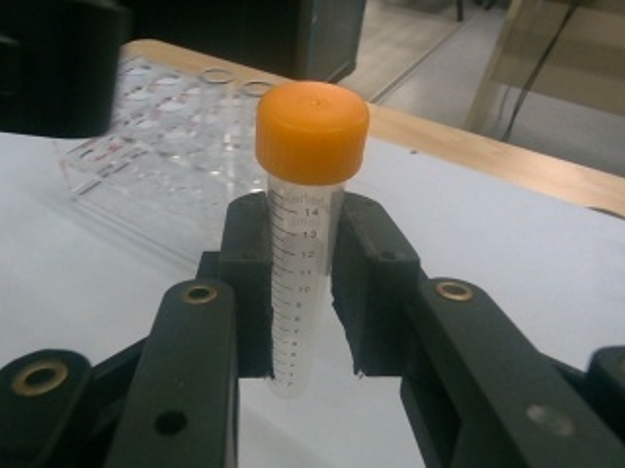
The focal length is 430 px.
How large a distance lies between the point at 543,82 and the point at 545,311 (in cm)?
127.9

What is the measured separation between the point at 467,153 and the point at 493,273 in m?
0.173

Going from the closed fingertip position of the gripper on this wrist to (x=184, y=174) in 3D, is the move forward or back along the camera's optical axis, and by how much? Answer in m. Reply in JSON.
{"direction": "forward", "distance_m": 0.091}

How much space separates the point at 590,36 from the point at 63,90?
4.764ft

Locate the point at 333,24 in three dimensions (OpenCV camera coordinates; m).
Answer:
(0.073, -0.786, 1.599)

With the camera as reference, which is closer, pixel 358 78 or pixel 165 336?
pixel 165 336

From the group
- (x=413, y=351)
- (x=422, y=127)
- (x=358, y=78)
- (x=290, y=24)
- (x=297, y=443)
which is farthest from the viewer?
(x=358, y=78)

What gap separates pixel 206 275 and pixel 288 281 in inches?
0.74

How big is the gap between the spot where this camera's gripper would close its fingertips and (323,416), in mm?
103

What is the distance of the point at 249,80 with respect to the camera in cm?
47.0

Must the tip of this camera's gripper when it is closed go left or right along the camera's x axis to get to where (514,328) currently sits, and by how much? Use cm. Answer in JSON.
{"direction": "right", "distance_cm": 3.3}

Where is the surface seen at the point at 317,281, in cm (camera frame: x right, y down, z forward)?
(0.1, 1.1, 9.7)

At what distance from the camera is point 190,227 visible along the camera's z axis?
23.1 centimetres

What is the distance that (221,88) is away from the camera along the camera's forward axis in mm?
251

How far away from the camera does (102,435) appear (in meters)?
0.057

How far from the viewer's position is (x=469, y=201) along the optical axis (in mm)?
309

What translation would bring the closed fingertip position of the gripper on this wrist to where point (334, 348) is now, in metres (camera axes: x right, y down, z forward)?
(0.013, 0.050, 0.099)

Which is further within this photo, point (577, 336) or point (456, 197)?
point (456, 197)

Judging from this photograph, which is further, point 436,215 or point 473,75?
point 473,75

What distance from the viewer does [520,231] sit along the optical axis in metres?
0.291

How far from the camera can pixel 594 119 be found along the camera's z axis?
79.71 inches

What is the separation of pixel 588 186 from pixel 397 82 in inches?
74.79

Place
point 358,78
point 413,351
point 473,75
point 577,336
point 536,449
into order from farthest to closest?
point 473,75 > point 358,78 > point 577,336 > point 413,351 > point 536,449

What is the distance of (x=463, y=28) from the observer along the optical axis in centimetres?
287.0

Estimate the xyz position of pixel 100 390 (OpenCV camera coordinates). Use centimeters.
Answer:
(-3.3, 2.5, 6.3)

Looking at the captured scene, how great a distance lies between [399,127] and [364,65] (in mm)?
1990

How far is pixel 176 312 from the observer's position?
2.61 inches
